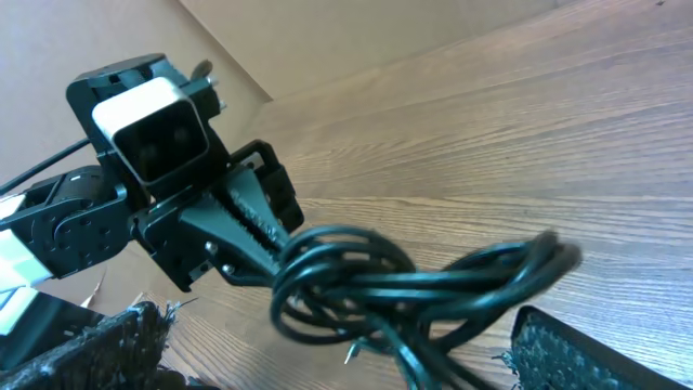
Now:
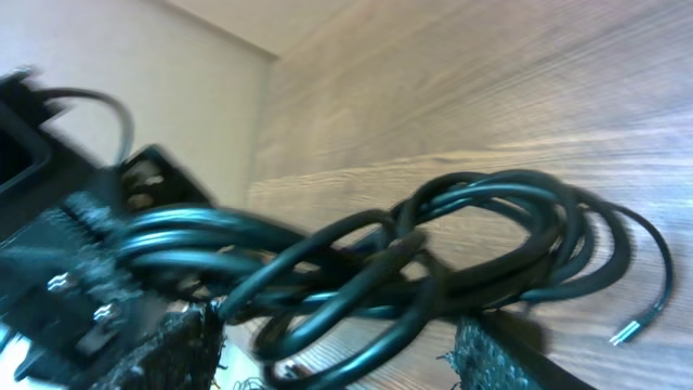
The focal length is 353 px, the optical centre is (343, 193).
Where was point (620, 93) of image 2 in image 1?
[546, 177]
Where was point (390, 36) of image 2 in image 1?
[381, 105]
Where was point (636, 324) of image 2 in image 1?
hidden
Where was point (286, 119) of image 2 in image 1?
hidden
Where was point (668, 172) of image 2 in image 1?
[570, 233]
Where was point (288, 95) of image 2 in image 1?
[272, 131]
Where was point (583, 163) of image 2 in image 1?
[514, 219]
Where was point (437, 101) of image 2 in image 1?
[410, 159]
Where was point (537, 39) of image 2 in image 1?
[496, 131]
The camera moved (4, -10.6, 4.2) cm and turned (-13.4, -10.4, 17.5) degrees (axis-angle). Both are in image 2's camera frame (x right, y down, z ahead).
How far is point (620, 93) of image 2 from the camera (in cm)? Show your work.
Same point in image 1: (546, 177)
Lens distortion: small
With the camera's turn undone = (546, 177) rotated by (13.4, 10.4, -17.5) degrees = (627, -1)
Parallax in y = -1 - 93 = -94 px
Pixels from centre = -1 - 193 = -194 px
Depth = (focal length * move down - pixels from centre * move ahead) / parallax = (353 * (-10.6) - (-194) * 4.2) / (-94) = (-3741.8 - (-814.8)) / (-94) = -2927 / (-94) = 31.1 cm
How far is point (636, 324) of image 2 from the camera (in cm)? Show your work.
Same point in image 1: hidden, so can't triangulate
Depth by eye ~ 27.1 cm
